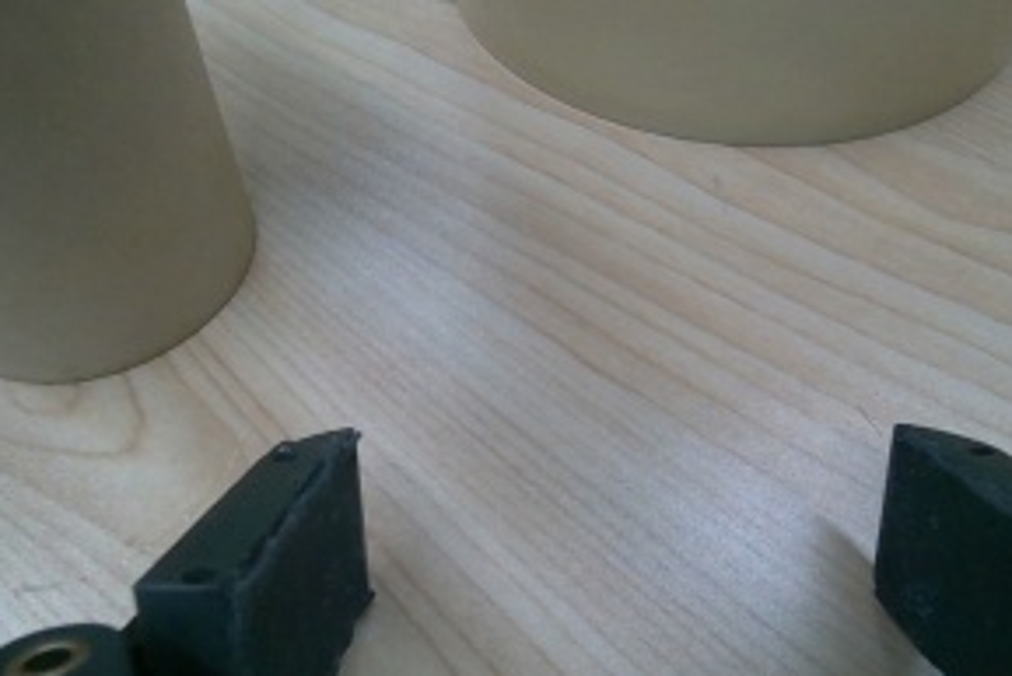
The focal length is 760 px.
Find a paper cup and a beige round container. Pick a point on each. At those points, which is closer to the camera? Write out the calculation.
Paper cup: pixel (29, 173), depth ≈ 8.9 cm
Beige round container: pixel (747, 61), depth ≈ 13.1 cm
Depths: 8.9 < 13.1
Answer: paper cup
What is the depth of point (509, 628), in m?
0.10
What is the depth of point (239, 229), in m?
0.13
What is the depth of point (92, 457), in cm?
11.3
